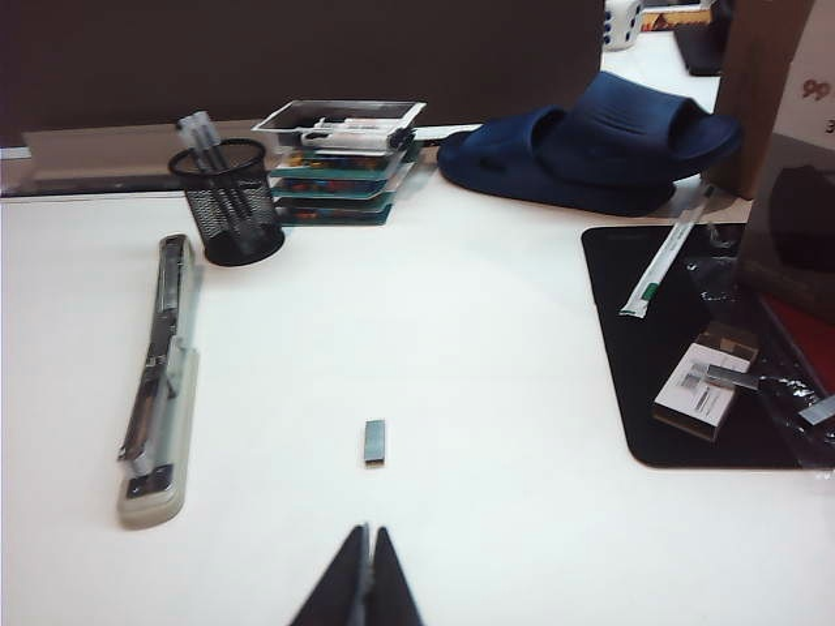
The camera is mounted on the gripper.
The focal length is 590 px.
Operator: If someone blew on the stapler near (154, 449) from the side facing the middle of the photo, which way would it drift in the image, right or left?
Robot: Left
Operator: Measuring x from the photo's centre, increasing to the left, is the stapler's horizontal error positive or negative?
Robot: Positive
